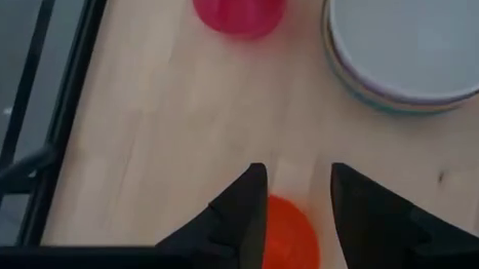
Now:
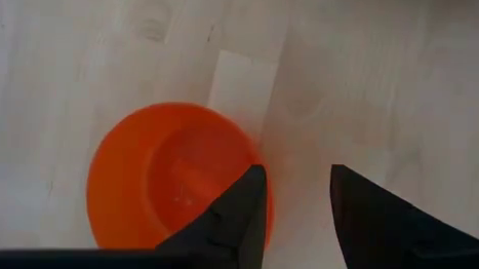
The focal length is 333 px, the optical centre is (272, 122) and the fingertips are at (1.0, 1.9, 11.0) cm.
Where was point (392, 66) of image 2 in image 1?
[378, 165]
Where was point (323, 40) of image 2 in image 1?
[338, 153]
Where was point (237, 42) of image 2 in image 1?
[288, 153]
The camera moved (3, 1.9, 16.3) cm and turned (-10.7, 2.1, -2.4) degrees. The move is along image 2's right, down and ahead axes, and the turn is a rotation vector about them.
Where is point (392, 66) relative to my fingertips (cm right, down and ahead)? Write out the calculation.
In image 1: (378, 165)
Lens distortion: small
Without the rotation = (378, 165) rotated by (10.7, -2.1, 2.4) degrees = (363, 107)
Disparity in y = 107 − 66 = 41 px
Pixels from centre = 107 − 122 = -15 px
Depth = (focal length × move down − pixels from centre × move ahead) ÷ disparity = (333 × 1.9 − (-15) × 16.3) ÷ 41 = (632.7 − (-244.5)) ÷ 41 = 877.2 ÷ 41 = 21.4 cm
Right of the camera = (x − centre x) × depth ÷ focal length = (392 − 272) × 21.4 ÷ 333 = 7.7 cm
Down from the camera = (y − centre y) × depth ÷ focal length = (66 − 122) × 21.4 ÷ 333 = -3.6 cm
From the fingertips = (right, down, depth) − fingertips = (7.7, -3.6, 21.4) − (1.0, 1.9, 11.0) = (6.7, -5.5, 10.4) cm
Between the fingers? no
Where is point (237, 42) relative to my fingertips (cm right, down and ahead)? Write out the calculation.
In image 1: (288, 153)
Lens distortion: small
Without the rotation = (288, 153) rotated by (10.7, -2.1, 2.4) degrees = (276, 91)
Disparity in y = 91 − 42 = 49 px
Pixels from centre = 91 − 122 = -31 px
Depth = (focal length × move down − pixels from centre × move ahead) ÷ disparity = (333 × 1.9 − (-31) × 16.3) ÷ 49 = (632.7 − (-505.3)) ÷ 49 = 1138 ÷ 49 = 23.2 cm
Right of the camera = (x − centre x) × depth ÷ focal length = (237 − 272) × 23.2 ÷ 333 = -2.4 cm
Down from the camera = (y − centre y) × depth ÷ focal length = (42 − 122) × 23.2 ÷ 333 = -5.6 cm
From the fingertips = (right, down, depth) − fingertips = (-2.4, -5.6, 23.2) − (1.0, 1.9, 11.0) = (-3.4, -7.5, 12.2) cm
Between the fingers? no
